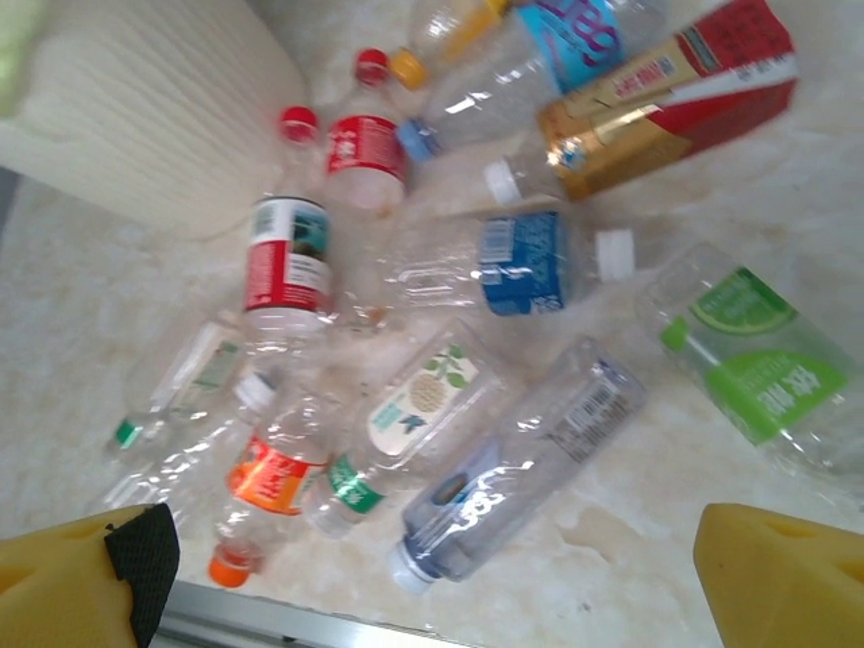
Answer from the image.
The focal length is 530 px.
- Straight-line from the fingertips, is the green-labelled bottle seen at (749, 358) at most 330 millimeters away?
- Yes.
- To get the barcode to the horizontal middle of the wrist-camera image, which way does it need to be moved sideways?
- Left.
- Which direction, right or left, gets the white leaf-print label over to the green-labelled bottle seen at (749, 358)?
- Right.
